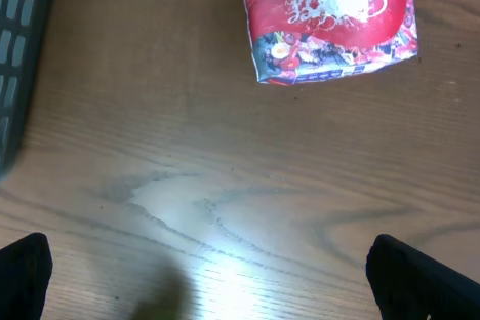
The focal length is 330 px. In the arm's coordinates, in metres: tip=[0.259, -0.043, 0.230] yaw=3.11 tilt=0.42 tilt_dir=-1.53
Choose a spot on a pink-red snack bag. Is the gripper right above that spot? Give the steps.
Pink-red snack bag: at (330, 0)
Spot straight below the gripper: (213, 160)
Gap right in the picture ≈ 0.093 m
Gap up in the picture ≈ 0.135 m
Picture right, in the arm's axes = (cos(yaw), sin(yaw)) = (cos(3.11), sin(3.11)) = (-1.000, 0.032)
Picture up, in the arm's axes = (-sin(yaw), cos(yaw)) = (-0.032, -1.000)
Move = gap right × picture right + gap up × picture up = 0.093 × (-1.000, 0.032) + 0.135 × (-0.032, -1.000) = (-0.097, -0.132) m
Goal = tip + move = (0.259, -0.043) + (-0.097, -0.132) = (0.162, -0.175) m
Length of the move = √((-0.097)² + (-0.132)²) = 0.164 m
Lined up (within 0.02 m)? 0.164 ≥ 0.02, so no
